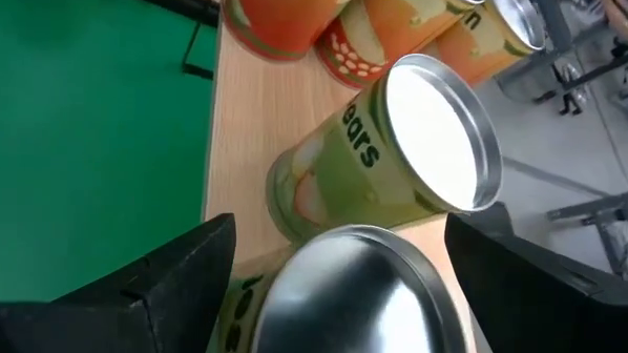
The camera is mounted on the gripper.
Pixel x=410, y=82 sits 13.9 centimeters from the camera.
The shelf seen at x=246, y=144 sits 19.7 centimeters from the camera.
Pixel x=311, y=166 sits 16.0 centimeters from the camera.
